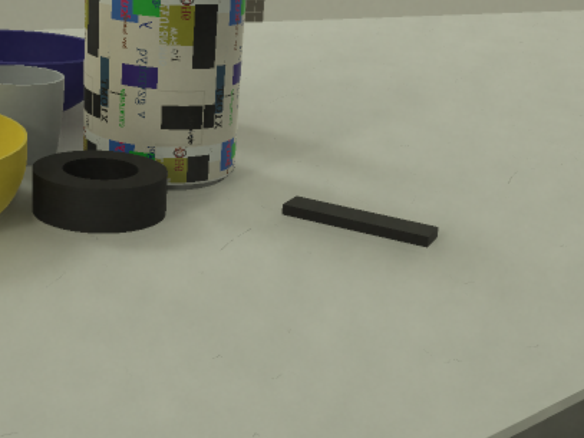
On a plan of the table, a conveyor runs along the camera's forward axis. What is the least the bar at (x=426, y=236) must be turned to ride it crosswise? Roughly 24°
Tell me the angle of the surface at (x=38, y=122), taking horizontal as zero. Roughly 84°
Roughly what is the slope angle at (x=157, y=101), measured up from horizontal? Roughly 90°
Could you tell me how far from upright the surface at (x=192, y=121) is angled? Roughly 0°
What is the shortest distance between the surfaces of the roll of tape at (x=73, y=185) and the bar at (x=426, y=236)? Roughly 52 millimeters
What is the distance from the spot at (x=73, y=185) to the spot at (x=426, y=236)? Roughly 148 millimeters
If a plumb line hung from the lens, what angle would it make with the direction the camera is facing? Roughly 71°
